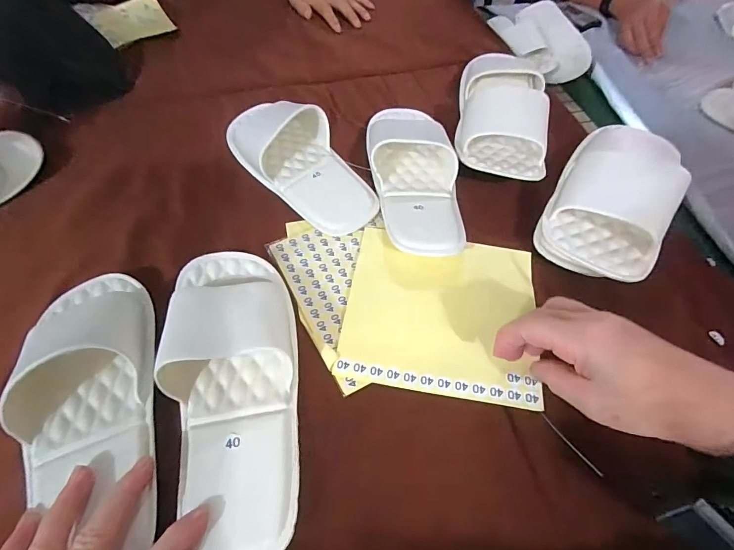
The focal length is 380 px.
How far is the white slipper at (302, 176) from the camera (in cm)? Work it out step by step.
Opposite edges: (261, 103), (343, 235)
Actual size across the view ≈ 17.4 cm
Apparent size = √((343 - 261)² + (235 - 103)²) = 155 px
Depth = focal length · actual size / apparent size = 380 · 17.4 / 155 = 42.7 cm
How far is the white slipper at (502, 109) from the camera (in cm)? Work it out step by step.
Opposite edges: (504, 53), (504, 177)
Actual size across the view ≈ 15.2 cm
Apparent size = 177 - 53 = 124 px
Depth = focal length · actual size / apparent size = 380 · 15.2 / 124 = 46.6 cm
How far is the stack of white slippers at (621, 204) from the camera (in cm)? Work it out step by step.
Opposite edges: (646, 131), (584, 275)
Actual size across the view ≈ 16.2 cm
Apparent size = √((646 - 584)² + (275 - 131)²) = 157 px
Depth = focal length · actual size / apparent size = 380 · 16.2 / 157 = 39.2 cm
